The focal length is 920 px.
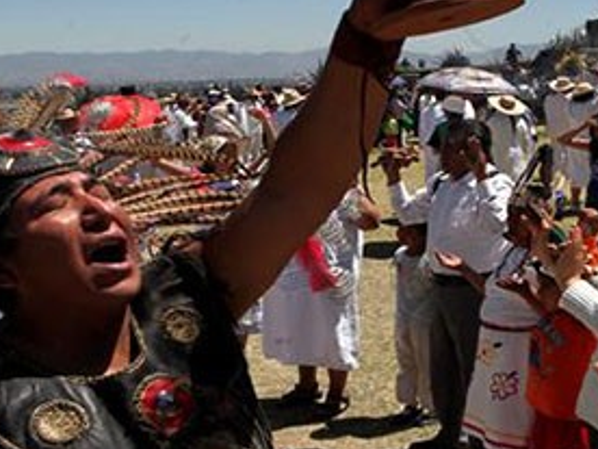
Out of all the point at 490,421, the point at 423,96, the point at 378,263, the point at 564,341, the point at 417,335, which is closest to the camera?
the point at 564,341

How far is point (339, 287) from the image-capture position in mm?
6063

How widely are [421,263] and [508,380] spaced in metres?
1.21

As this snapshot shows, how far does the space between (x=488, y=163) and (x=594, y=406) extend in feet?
7.77

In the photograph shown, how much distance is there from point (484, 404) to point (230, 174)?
266cm

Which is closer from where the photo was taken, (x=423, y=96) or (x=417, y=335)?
(x=417, y=335)

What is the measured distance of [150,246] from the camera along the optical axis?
2434 mm

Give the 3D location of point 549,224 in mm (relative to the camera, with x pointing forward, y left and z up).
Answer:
(3782, -1023, 2)

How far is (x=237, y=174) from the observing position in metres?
2.39

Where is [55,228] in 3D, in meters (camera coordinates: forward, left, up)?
(1.77, 0.47, -0.01)

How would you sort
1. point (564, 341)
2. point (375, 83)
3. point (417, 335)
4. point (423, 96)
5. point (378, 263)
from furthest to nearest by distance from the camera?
point (423, 96) → point (378, 263) → point (417, 335) → point (564, 341) → point (375, 83)

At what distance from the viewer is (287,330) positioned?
6.25 meters

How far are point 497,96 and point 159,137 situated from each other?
30.0ft

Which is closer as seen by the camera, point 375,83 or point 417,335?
point 375,83

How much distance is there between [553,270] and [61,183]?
7.25 feet

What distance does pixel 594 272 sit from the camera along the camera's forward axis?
4.38m

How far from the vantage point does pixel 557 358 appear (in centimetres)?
389

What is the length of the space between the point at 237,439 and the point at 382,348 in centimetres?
596

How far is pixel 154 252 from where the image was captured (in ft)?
7.46

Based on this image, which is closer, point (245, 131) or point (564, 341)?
point (564, 341)

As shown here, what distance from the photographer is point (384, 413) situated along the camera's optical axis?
20.9 ft

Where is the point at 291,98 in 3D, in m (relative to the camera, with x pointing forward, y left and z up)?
(10.50, 0.09, 1.44)

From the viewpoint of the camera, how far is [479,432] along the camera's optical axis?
467cm
